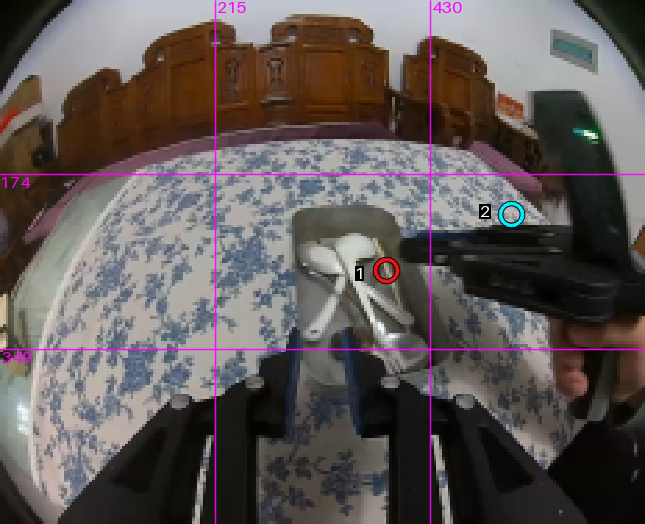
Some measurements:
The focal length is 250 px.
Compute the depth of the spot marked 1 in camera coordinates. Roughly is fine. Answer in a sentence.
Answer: I'd say 295 mm.
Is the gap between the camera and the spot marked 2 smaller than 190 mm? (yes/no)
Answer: No
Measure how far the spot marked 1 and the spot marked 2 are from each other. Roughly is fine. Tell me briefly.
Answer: Just about 397 mm.
